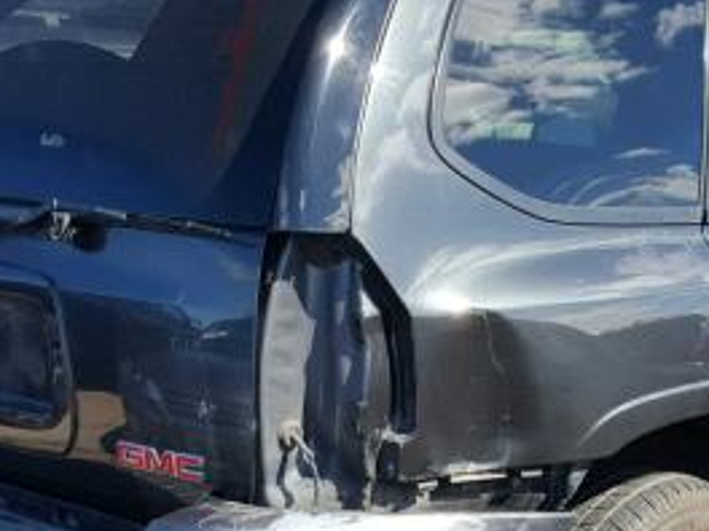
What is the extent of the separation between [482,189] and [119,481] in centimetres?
84

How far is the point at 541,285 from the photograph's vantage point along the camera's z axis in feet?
9.77

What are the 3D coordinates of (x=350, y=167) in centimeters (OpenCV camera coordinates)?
(-1, -17, 280)

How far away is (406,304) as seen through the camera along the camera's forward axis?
2.78 meters

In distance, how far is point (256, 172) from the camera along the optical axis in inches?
111

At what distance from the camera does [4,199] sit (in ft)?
10.3

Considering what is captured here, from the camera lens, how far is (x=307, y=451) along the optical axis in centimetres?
276

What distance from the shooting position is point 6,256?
3.11 meters

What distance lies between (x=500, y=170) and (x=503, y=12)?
32cm

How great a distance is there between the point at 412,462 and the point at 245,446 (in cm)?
29

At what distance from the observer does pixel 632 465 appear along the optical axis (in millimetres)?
3314

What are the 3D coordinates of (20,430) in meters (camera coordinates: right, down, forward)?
(-0.63, 0.31, 3.10)

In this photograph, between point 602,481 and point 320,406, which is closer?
point 320,406

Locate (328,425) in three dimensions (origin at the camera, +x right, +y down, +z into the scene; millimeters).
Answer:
(-43, 271, 2763)

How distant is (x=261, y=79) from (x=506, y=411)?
730 millimetres

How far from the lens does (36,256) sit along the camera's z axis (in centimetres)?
306

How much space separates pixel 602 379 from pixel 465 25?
708 mm

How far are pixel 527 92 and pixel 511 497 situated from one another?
0.77 metres

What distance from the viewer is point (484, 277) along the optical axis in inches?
114
